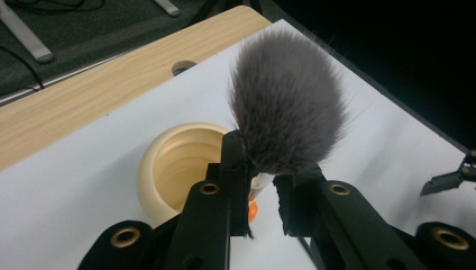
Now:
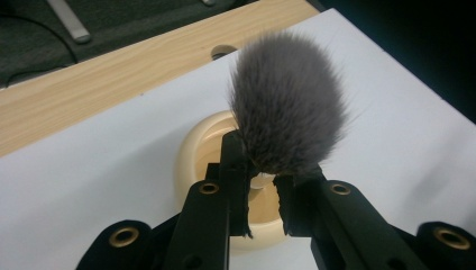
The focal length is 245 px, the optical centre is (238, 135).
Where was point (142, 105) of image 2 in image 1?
[108, 124]
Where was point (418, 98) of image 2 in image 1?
[361, 95]
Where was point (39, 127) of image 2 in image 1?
[7, 155]
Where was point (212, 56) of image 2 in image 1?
[173, 72]
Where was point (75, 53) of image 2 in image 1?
[38, 73]
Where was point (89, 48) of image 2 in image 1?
[52, 67]
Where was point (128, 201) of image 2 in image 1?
[101, 215]
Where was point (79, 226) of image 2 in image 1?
[55, 244]
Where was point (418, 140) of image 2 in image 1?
[363, 132]
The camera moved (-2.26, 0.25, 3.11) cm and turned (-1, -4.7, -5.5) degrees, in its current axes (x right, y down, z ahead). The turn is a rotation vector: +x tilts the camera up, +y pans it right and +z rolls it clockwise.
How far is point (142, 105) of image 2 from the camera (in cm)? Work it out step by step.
Same point in image 1: (108, 124)
Lens distortion: small
Without the rotation = (108, 124) rotated by (1, 4.7, 5.5) degrees = (134, 109)
Parallax in x = 134 - 142 = -8 px, too small to triangulate
Estimated depth ≈ 28.3 cm
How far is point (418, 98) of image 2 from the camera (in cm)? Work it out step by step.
Same point in image 1: (361, 95)
Lens distortion: small
Without the rotation = (361, 95) rotated by (1, 4.7, 5.5) degrees = (391, 102)
Parallax in x = 391 - 418 = -27 px
Pixels from centre = 391 - 238 = 153 px
Depth = (focal length × move right - pixels from centre × move ahead) / parallax = (245 × (-2.26) - 153 × 3.11) / (-27) = (-553.7 - 475.83) / (-27) = -1029.53 / (-27) = 38.1 cm
